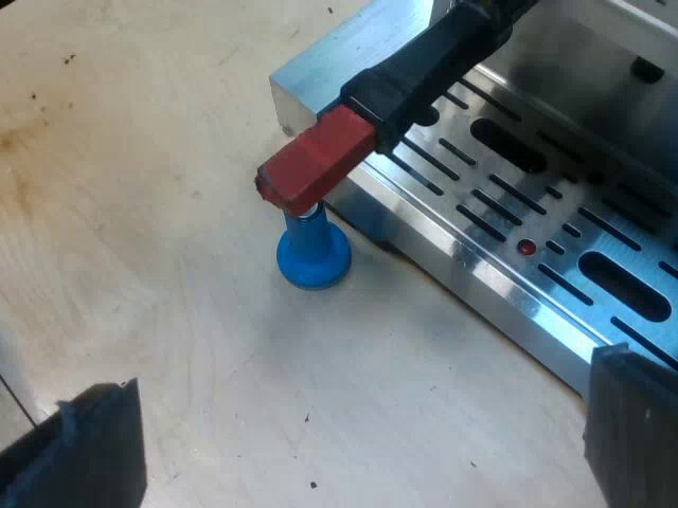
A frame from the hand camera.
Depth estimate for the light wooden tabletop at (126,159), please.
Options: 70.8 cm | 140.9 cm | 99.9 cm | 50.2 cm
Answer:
50.2 cm
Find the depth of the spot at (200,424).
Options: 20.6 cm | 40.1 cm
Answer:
40.1 cm
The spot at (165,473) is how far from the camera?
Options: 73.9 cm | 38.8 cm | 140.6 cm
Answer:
38.8 cm
